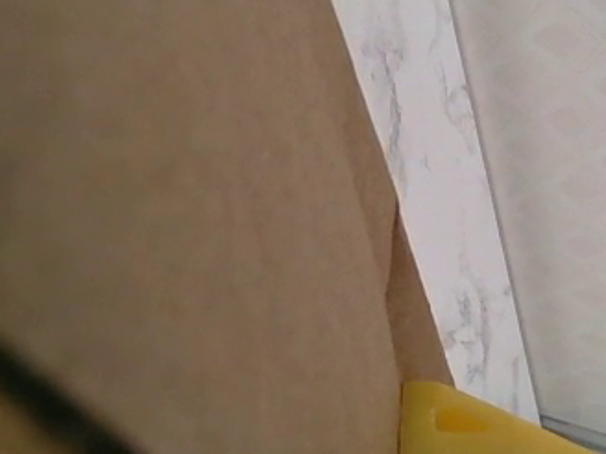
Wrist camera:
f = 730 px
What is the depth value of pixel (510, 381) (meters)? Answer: About 0.619 meters
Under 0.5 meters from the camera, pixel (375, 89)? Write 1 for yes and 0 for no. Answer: 1
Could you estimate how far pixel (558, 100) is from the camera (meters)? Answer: About 0.456 meters
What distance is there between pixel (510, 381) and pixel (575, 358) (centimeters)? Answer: About 9.6 centimeters
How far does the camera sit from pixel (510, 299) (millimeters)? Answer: About 584 millimeters
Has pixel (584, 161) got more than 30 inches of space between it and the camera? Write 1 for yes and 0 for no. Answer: 0
